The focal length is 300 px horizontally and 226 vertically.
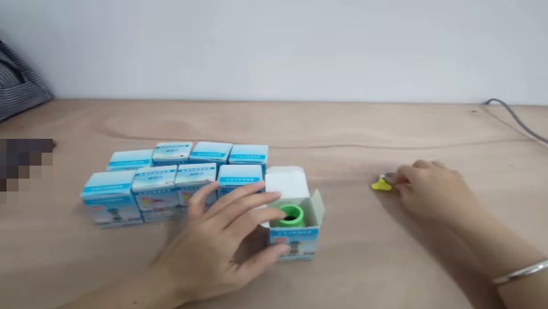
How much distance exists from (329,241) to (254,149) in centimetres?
16.1

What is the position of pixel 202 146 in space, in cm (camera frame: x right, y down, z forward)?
(-9.3, -1.5, 38.6)

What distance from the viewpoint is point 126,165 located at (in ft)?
1.152

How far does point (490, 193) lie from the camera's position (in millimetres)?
420

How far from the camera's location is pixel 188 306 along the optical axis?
0.280 meters

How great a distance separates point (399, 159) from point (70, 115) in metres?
0.613

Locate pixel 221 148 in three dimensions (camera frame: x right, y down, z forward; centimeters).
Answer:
(-6.8, -1.2, 38.3)

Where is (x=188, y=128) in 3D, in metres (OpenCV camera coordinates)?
(-0.158, -0.065, 0.544)

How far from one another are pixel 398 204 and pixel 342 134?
0.202m

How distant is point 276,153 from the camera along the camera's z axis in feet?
1.598

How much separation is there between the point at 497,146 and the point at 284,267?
0.467m

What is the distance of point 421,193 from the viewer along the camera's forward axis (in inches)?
13.34

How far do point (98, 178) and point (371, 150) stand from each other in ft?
1.298

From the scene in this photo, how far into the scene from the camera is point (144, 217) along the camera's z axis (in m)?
0.362

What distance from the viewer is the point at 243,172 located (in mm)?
348

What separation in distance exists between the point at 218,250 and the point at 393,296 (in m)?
0.168

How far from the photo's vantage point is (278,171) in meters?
0.345

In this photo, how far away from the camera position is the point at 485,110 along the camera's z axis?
0.652 metres
